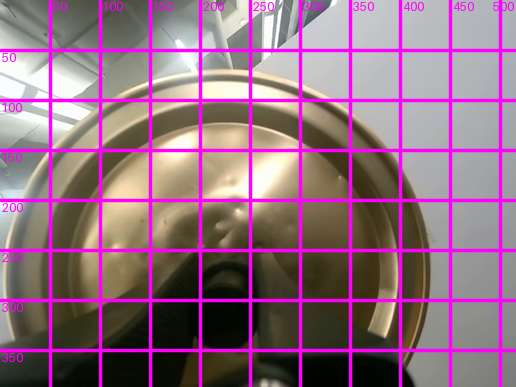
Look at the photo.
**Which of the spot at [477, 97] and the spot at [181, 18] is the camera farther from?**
The spot at [181, 18]

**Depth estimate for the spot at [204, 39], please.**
2.75m

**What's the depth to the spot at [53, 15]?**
1.68m

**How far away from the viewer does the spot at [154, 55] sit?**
2.55m

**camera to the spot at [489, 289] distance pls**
0.44m

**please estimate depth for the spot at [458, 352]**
0.44m

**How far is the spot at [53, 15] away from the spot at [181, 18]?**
0.88m

